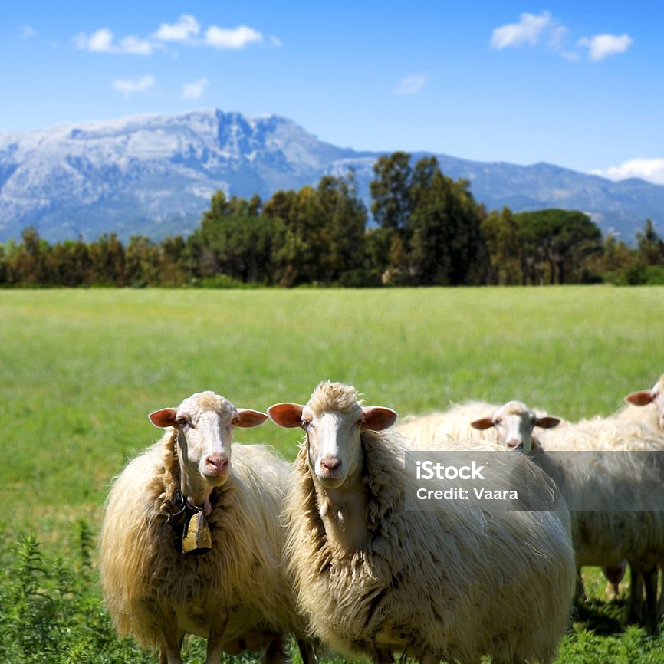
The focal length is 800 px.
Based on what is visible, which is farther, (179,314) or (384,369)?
(179,314)

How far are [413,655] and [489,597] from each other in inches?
22.5

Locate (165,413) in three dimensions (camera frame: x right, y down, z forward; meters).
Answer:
(-1.14, 0.56, 5.45)

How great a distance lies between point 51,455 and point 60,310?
1337 inches

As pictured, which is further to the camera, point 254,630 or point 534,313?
point 534,313

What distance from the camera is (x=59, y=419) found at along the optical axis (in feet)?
63.4

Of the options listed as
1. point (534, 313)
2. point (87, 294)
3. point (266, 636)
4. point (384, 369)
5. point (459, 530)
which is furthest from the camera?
point (87, 294)

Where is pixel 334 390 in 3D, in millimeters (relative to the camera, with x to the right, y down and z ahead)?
(16, 342, 4630)

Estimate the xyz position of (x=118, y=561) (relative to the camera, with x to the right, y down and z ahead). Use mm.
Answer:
(-1514, 1628, 5606)

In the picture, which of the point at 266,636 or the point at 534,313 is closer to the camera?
the point at 266,636

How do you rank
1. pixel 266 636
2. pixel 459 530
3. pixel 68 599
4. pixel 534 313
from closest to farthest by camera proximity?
pixel 459 530 < pixel 266 636 < pixel 68 599 < pixel 534 313

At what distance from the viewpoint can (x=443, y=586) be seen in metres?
4.62

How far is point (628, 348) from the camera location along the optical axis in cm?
2706

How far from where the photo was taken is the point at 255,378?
78.3 ft

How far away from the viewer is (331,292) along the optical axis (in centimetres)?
6255

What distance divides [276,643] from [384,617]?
1.78 m

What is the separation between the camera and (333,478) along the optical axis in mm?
4366

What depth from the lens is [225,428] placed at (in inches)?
209

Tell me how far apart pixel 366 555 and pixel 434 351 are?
2451 cm

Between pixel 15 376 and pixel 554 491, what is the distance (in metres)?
23.4

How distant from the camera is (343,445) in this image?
451cm

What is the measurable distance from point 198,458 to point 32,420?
15505mm

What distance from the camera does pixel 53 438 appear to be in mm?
17438
